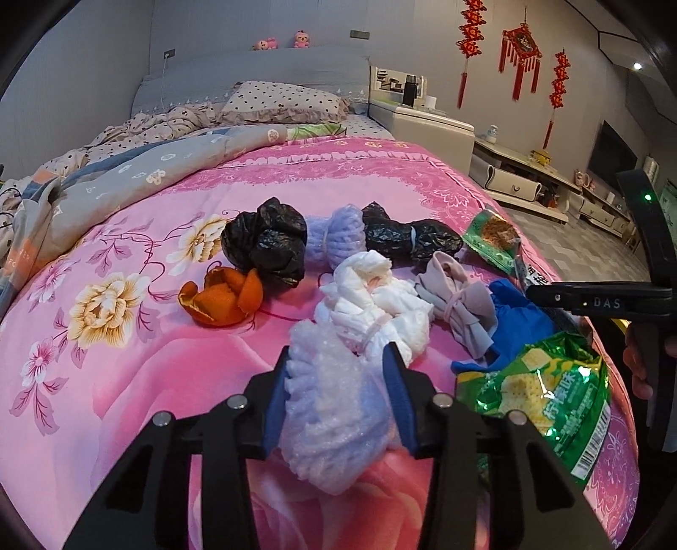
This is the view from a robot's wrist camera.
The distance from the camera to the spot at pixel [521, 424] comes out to 5.8 centimeters.
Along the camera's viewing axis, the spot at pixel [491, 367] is 13.7 centimeters out.
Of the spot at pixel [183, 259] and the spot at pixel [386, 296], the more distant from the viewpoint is the spot at pixel [183, 259].
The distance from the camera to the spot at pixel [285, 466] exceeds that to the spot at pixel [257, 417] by 3.3 centimeters.
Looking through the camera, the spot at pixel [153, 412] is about 12.0 centimeters away.
